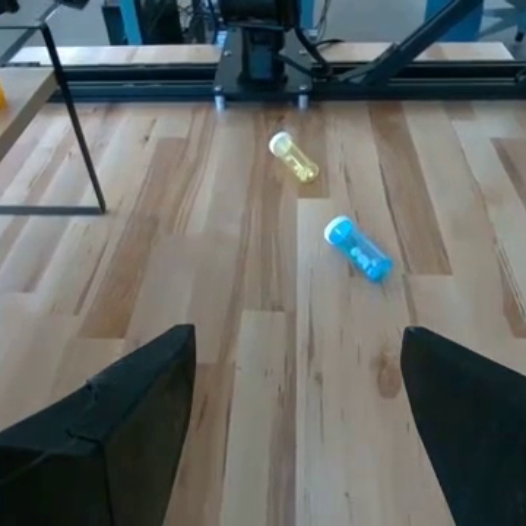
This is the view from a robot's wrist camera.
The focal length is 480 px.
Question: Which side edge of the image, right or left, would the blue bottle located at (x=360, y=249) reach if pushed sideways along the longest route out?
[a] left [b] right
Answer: [a] left

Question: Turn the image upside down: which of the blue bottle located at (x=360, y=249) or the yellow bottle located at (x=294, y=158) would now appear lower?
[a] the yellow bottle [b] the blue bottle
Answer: [a] the yellow bottle

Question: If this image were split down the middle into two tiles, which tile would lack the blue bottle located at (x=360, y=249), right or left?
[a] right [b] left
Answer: [b] left

